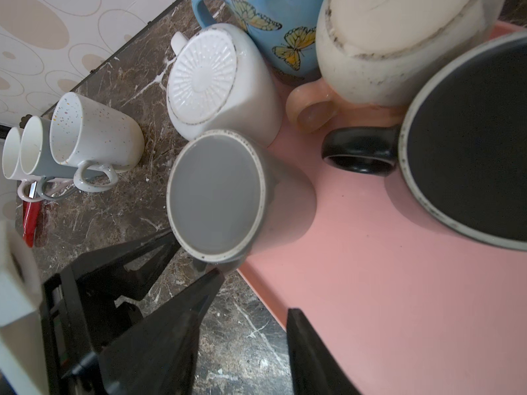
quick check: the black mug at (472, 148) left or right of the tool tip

Right

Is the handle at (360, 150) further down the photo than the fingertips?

No

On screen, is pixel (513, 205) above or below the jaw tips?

Above

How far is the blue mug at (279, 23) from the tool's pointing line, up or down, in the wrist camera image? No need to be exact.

Up by 118 mm

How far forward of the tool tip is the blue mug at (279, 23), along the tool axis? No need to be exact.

125 mm

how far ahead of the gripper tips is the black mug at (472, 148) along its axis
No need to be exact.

26 mm

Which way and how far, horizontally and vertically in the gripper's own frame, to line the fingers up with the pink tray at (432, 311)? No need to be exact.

Right by 143 mm; down by 59 mm

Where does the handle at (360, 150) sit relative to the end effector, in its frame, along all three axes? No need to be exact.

Right by 67 mm; up by 53 mm; forward by 59 mm

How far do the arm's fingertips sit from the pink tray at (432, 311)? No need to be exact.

162 mm

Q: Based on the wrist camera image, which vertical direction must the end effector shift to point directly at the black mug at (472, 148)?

Up

